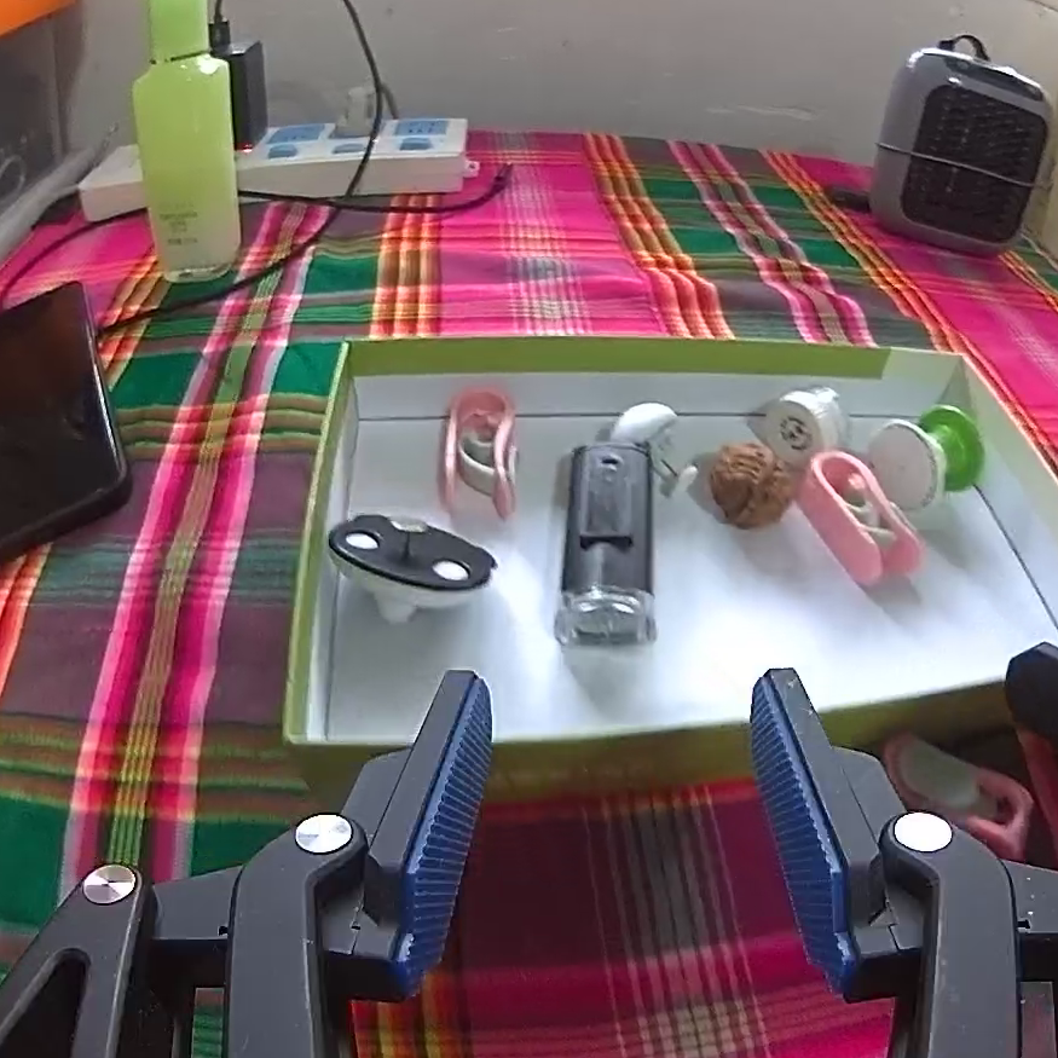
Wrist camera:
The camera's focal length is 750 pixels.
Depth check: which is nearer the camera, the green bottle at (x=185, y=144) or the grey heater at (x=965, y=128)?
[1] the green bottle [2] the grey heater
[1] the green bottle
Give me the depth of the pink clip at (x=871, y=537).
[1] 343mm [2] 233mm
[2] 233mm
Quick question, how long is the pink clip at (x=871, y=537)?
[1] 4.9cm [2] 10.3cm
[1] 4.9cm
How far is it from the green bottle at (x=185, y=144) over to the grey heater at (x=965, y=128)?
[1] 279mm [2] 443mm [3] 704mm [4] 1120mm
[2] 443mm
